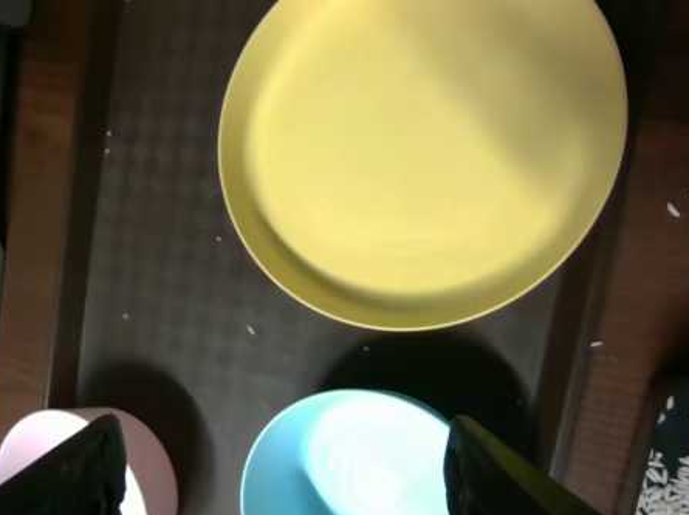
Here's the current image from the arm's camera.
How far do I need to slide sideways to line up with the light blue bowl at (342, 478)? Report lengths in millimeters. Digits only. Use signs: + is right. 33
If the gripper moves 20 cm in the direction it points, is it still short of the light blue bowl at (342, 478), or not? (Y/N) N
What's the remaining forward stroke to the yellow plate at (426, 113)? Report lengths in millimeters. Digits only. 183
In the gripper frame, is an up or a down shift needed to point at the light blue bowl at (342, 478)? down
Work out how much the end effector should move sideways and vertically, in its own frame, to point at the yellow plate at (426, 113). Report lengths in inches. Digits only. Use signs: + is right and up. (2.8, 1.7)
